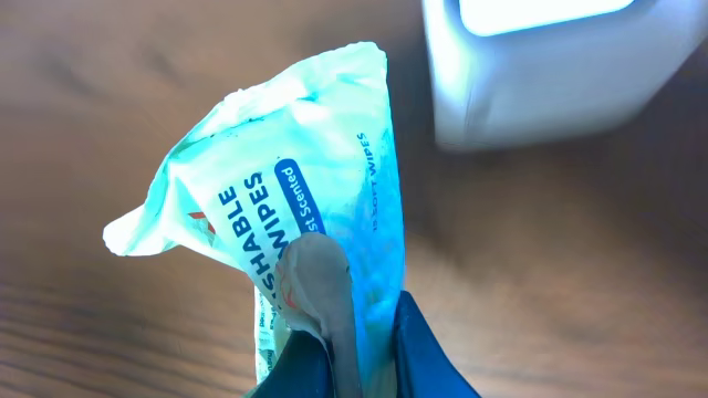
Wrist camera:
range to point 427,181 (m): 0.19
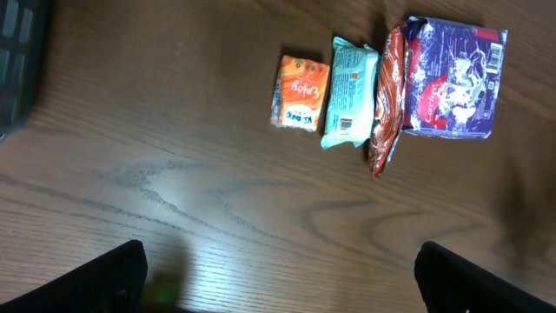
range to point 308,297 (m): 0.38
